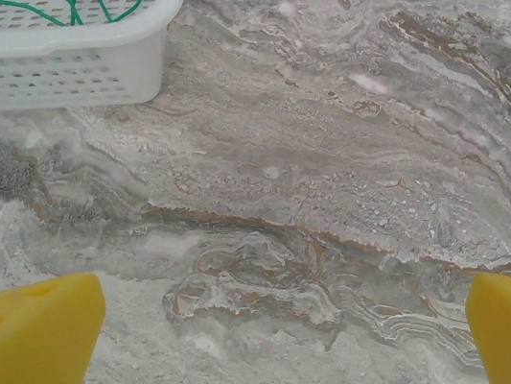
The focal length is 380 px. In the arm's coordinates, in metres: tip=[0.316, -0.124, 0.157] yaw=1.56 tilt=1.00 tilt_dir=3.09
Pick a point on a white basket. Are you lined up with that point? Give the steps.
White basket: pixel (79, 76)
Where the gripper would land if lowered vertically: (270, 346)
Offset right in the image ≈ -0.122 m
Offset up in the image ≈ 0.142 m
Image right, in the arm's axes = (cos(yaw), sin(yaw)) = (cos(1.56), sin(1.56)) = (0.011, 1.000)
Image up, in the arm's axes = (-sin(yaw), cos(yaw)) = (-1.000, 0.011)
Move = offset right * image right + offset up * image up = -0.122 * (0.011, 1.000) + 0.142 * (-1.000, 0.011) = (-0.143, -0.120) m
Target = tip + move = (0.316, -0.124) + (-0.143, -0.120) = (0.173, -0.244) m
Distance to move = sqrt((-0.143)^2 + (-0.120)^2) = 0.187 m
Lined up (within 0.02 m)? 0.187 >= 0.02, so no
